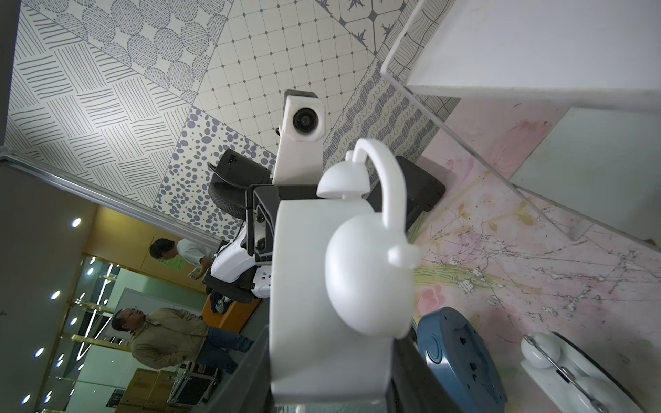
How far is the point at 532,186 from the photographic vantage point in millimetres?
240

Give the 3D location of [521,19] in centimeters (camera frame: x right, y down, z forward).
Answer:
(9.8, -8.6, 11.6)

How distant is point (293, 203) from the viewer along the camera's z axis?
99mm

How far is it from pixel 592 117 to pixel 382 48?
0.495m

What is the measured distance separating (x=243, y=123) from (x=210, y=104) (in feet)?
0.284

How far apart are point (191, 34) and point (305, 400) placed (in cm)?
68.1

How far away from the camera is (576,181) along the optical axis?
210 mm

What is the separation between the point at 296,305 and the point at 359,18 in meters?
0.670

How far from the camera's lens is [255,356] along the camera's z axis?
0.242 feet

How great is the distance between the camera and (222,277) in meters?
0.468

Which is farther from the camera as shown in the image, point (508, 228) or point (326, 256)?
point (508, 228)

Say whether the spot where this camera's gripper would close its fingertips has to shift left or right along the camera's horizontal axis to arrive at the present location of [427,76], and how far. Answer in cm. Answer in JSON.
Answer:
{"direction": "right", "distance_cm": 7.4}

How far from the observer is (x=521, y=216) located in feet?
1.275

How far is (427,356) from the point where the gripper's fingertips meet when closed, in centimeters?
27.3

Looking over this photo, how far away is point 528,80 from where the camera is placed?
0.099 metres

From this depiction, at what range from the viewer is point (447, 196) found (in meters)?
0.535

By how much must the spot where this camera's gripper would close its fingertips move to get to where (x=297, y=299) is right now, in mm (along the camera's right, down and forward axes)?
(-10, -21, -19)

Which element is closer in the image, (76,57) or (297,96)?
(297,96)

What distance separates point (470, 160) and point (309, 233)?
55.5 cm

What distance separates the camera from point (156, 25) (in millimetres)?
508

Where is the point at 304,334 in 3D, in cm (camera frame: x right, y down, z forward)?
(-0.7, 3.9, 7.4)

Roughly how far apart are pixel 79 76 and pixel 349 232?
2.554ft

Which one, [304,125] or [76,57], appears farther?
[76,57]

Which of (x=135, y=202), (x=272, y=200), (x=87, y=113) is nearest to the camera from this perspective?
(x=272, y=200)

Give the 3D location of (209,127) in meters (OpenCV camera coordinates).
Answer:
(-0.312, -0.184, 0.610)

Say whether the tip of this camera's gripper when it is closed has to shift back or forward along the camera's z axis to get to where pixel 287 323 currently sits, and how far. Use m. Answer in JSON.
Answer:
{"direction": "back", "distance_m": 0.021}

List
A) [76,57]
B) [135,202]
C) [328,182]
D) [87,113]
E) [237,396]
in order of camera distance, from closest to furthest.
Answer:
[237,396]
[328,182]
[76,57]
[87,113]
[135,202]
